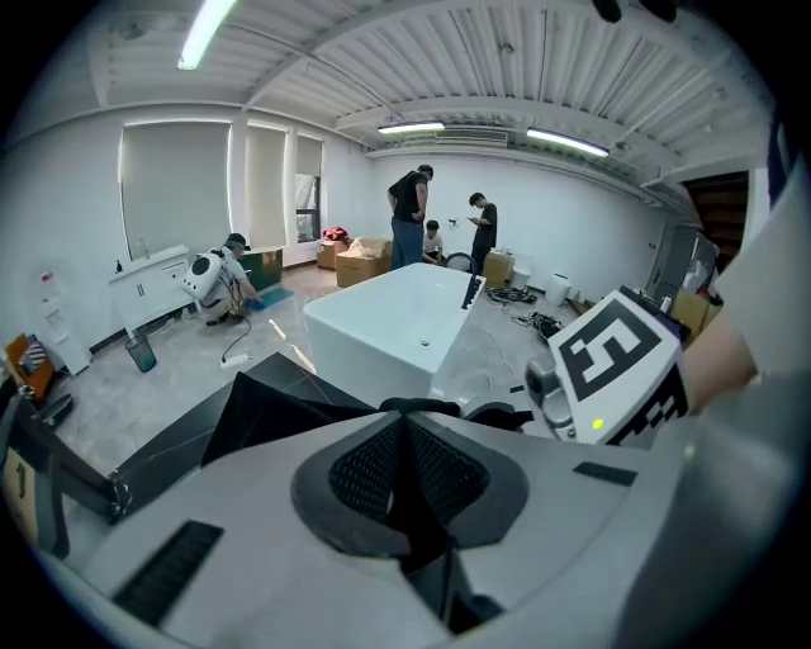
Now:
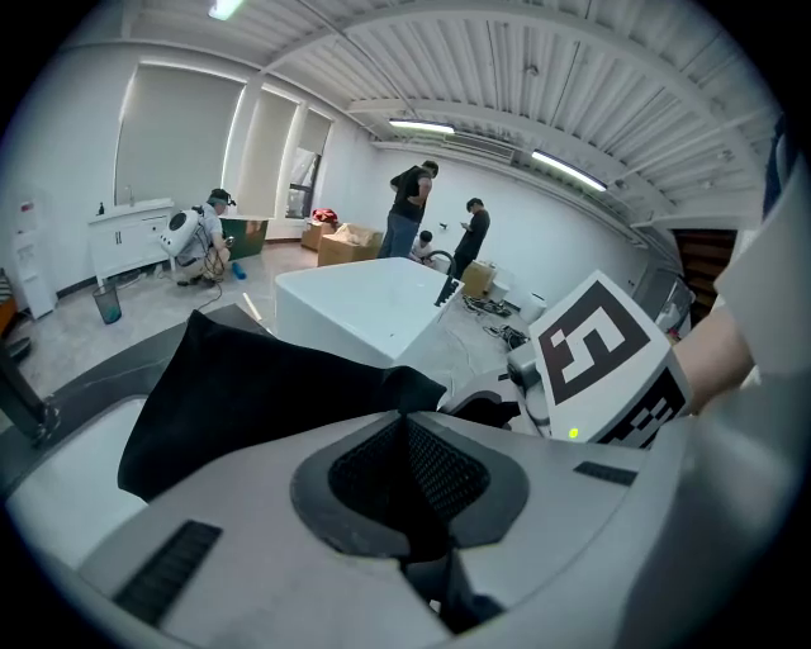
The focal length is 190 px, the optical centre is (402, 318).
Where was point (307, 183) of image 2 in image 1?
[312, 205]
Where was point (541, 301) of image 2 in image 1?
[565, 279]
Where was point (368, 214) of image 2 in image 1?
[376, 224]
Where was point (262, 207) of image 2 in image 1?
[274, 237]
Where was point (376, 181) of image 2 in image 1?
[378, 190]
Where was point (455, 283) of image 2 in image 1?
[478, 280]
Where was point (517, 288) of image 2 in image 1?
[538, 271]
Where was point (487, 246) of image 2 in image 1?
[500, 234]
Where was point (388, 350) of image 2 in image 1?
[427, 365]
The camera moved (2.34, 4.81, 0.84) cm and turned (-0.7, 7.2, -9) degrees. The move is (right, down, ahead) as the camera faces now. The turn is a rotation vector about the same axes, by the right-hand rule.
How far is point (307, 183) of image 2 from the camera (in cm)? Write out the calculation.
In image 1: (312, 205)
Lens distortion: too large to triangulate
Estimated depth ~ 322.2 cm
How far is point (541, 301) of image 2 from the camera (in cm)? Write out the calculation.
In image 1: (565, 279)
Lens distortion: too large to triangulate
Estimated depth ~ 329.1 cm
